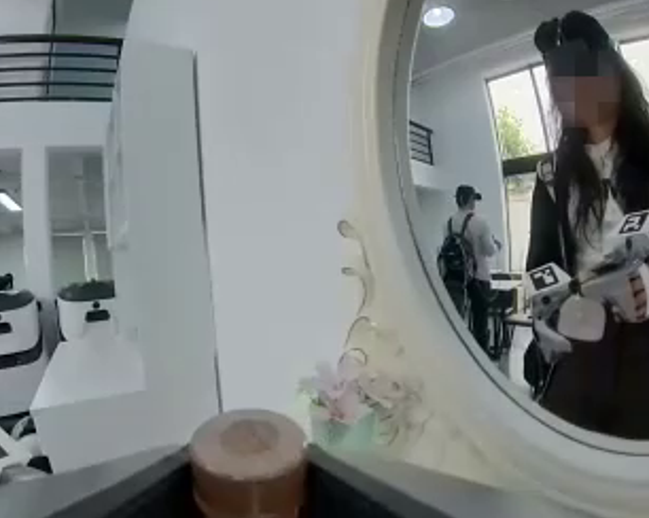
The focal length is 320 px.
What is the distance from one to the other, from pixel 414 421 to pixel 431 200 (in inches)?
10.11

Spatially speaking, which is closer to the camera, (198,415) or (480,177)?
(480,177)

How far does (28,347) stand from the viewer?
1484 mm

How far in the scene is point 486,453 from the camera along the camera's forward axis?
28.1cm

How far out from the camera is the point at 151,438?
830mm

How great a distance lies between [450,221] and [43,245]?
3032mm

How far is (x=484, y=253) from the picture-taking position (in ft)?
1.074

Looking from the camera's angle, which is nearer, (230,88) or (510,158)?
(510,158)

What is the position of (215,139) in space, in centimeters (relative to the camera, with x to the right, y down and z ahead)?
(-30.0, -34.9, 85.4)

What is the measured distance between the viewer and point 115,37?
2887 mm

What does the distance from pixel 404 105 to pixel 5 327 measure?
2384 mm

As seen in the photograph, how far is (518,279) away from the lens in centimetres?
30.4

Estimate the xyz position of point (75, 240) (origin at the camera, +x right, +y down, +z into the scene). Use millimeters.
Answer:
(-3296, -305, 3471)

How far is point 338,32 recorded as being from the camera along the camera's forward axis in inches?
16.23

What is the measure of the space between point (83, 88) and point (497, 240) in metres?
3.867

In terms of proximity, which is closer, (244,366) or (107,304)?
(244,366)

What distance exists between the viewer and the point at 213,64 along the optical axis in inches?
32.61

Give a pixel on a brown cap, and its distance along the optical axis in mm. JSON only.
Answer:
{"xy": [251, 480], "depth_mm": 78}
